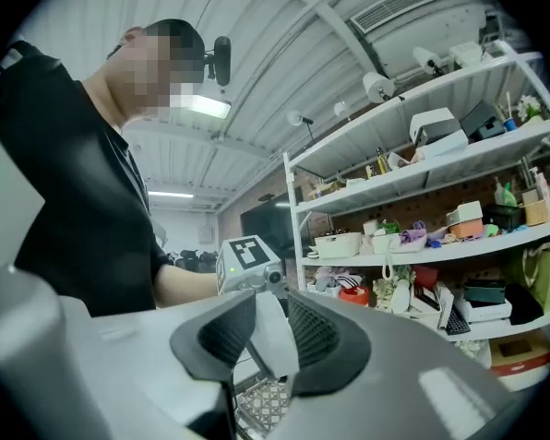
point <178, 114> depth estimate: 1.3m
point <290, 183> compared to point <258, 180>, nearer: Point <290, 183>
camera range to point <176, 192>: 2.9m
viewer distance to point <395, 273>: 0.7m
